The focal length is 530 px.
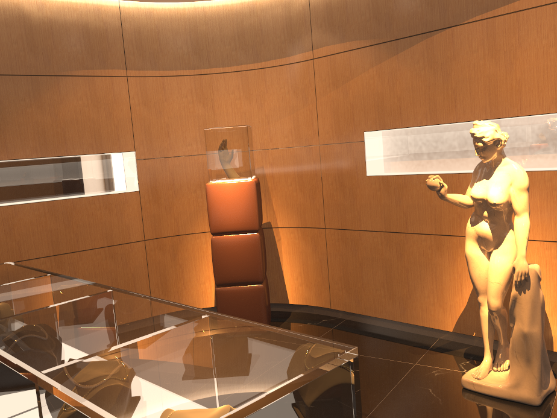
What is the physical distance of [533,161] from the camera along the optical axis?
12.8 feet

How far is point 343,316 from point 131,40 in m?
3.51

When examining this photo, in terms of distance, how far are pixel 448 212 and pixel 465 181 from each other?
30cm

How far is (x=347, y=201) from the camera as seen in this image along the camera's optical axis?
5.13 meters

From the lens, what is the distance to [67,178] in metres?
5.07

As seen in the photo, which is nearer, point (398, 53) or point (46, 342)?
point (46, 342)

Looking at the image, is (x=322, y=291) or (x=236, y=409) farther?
(x=322, y=291)

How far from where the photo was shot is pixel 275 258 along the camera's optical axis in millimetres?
5733

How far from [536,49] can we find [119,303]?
11.0ft

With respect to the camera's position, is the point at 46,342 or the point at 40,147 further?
the point at 40,147

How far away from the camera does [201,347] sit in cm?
147

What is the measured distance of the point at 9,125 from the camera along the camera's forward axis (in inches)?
188

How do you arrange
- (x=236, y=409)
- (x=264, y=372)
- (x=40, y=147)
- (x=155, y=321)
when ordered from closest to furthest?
(x=236, y=409), (x=264, y=372), (x=155, y=321), (x=40, y=147)

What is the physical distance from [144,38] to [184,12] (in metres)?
0.49

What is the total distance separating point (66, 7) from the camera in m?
5.00

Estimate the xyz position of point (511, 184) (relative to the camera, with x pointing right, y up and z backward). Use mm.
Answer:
(1481, 153, -3397)

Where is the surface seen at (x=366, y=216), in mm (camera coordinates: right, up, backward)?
(820, -68, -4999)

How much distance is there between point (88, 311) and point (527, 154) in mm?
3300

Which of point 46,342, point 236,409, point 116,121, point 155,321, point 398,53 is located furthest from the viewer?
point 116,121

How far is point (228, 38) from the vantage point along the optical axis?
219 inches

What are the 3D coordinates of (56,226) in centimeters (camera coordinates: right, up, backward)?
(-208, -16, -503)

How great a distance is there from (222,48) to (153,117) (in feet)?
3.35

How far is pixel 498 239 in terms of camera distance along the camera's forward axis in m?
3.55
